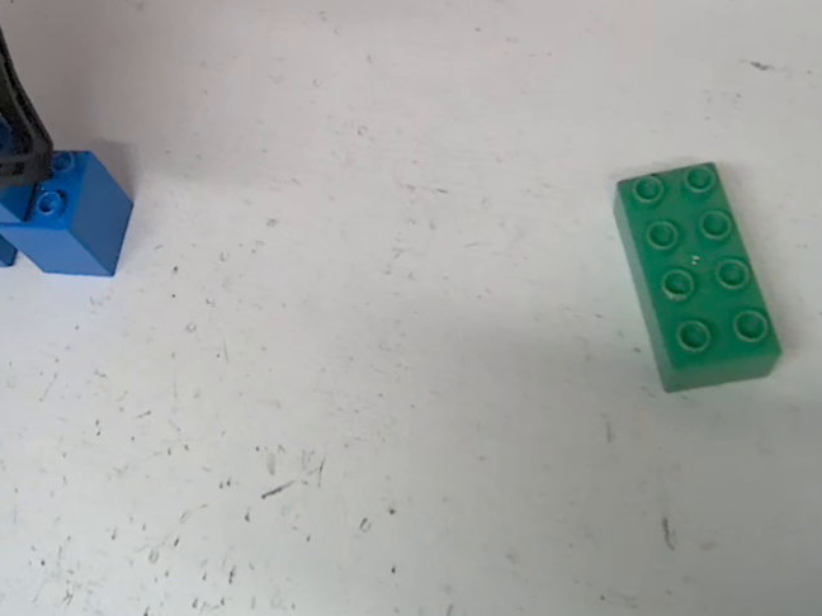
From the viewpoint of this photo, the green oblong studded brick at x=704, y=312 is 10.2 inches away.
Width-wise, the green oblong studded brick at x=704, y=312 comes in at 1.3 inches.
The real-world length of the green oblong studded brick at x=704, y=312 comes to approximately 2.6 inches.
